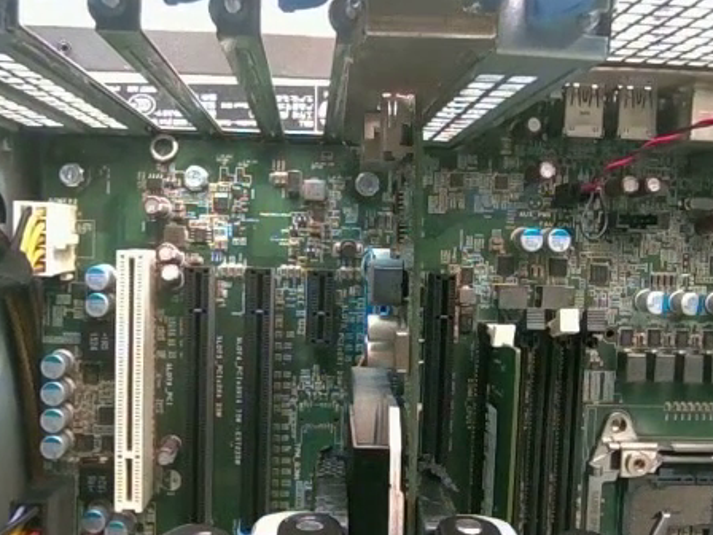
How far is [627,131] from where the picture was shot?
0.677 ft

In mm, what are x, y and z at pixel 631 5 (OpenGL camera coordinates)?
(61, 58, -140)

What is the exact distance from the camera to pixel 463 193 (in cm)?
21.9

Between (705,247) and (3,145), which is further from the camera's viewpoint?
(705,247)

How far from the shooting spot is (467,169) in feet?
0.717

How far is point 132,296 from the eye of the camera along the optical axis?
20.2 centimetres

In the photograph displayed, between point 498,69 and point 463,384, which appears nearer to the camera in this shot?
point 498,69

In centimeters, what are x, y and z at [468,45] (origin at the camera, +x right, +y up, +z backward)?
(1.9, 3.8, -10.9)

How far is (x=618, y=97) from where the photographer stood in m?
0.206

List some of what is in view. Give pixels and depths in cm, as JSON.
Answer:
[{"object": "motherboard", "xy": [626, 228], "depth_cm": 21.9}]

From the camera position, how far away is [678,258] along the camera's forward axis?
225mm

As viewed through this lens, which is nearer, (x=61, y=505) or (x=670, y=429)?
(x=61, y=505)

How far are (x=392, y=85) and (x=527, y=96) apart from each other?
0.030m

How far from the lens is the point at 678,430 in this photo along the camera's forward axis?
0.227 m

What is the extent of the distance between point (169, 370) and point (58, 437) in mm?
42

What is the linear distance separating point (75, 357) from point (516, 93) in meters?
0.165

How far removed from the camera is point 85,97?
0.156 metres

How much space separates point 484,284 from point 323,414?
0.072 m
